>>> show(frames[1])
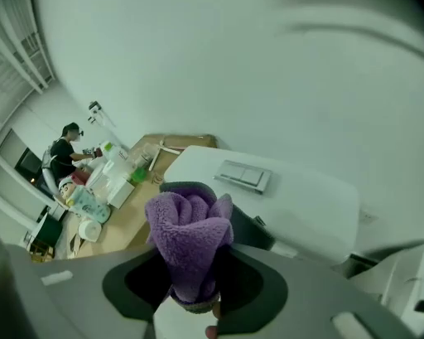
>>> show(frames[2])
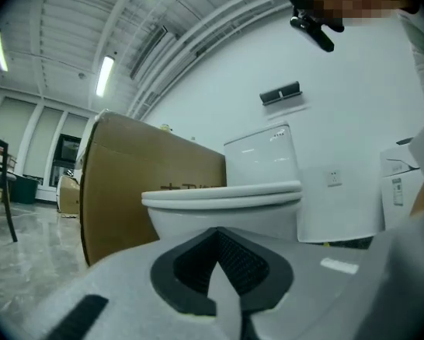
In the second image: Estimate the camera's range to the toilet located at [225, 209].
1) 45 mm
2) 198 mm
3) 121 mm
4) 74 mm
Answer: 3
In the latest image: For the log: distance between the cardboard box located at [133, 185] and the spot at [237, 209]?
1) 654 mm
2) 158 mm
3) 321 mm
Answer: 3
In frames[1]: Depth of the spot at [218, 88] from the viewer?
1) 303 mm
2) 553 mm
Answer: 1
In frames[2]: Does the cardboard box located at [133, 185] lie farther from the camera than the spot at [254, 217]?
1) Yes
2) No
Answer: 1
